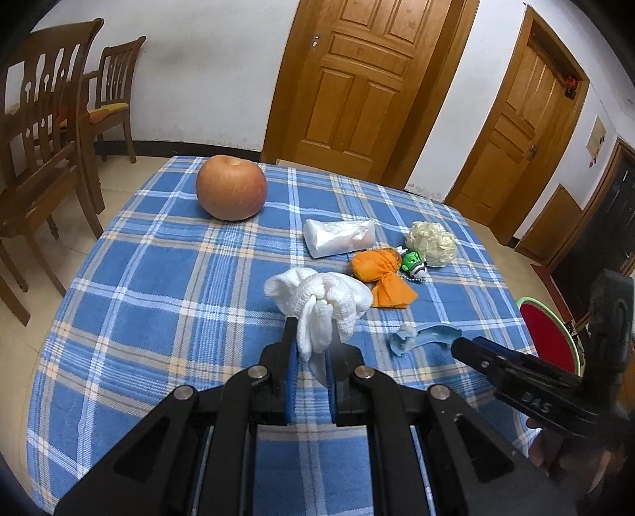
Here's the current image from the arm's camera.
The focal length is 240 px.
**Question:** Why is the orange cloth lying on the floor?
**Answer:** It's on the table, not the floor.

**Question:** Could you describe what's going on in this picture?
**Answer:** A black two-jawed gripper reaches over a table covered with a blue plaid tablecloth, toward a bunched white cloth. Other crumpled items and a round peach-coloured object also sit on the table. Around it are wooden chairs, wooden doors and a tiled floor.

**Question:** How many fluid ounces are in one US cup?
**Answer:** 8 fluid ounces

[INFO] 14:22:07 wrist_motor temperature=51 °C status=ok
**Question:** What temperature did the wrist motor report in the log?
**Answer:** The wrist motor reported 51 °C.

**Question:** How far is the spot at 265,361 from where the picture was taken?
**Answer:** Approximately 85 mm.

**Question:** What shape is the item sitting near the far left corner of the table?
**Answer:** Round, like a ball

